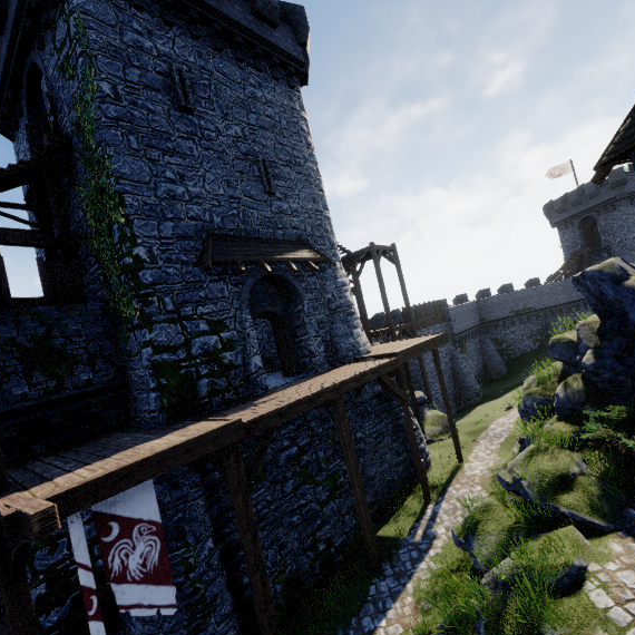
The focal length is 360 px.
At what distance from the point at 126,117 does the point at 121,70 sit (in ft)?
5.07

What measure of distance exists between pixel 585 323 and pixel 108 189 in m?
15.6

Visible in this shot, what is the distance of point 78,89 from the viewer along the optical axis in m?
10.9

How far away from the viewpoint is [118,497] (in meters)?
6.45

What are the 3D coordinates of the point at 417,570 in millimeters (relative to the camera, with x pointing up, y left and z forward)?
(-7467, -2938, 10368)

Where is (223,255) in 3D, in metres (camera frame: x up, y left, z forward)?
(1.98, 3.04, 11.59)

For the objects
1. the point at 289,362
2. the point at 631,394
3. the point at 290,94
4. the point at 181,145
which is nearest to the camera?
the point at 631,394

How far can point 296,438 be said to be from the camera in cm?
1240

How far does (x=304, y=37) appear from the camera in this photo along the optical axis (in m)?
17.2

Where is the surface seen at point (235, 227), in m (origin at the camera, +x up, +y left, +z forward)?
(3.23, 2.95, 12.97)

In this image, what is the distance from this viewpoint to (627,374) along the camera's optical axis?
32.3ft

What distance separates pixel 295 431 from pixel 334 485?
8.21ft

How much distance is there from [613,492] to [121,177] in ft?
47.9

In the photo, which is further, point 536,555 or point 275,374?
point 275,374

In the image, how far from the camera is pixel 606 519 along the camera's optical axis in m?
7.19

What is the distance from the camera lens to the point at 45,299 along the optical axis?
430 inches

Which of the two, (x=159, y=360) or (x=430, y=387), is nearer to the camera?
(x=159, y=360)

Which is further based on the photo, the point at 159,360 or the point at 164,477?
the point at 159,360

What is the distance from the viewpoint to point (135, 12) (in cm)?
1172

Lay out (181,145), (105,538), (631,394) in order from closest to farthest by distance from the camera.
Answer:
(105,538) < (631,394) < (181,145)

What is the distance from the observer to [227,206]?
1290cm

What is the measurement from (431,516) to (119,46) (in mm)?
18596

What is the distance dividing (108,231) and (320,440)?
983 centimetres
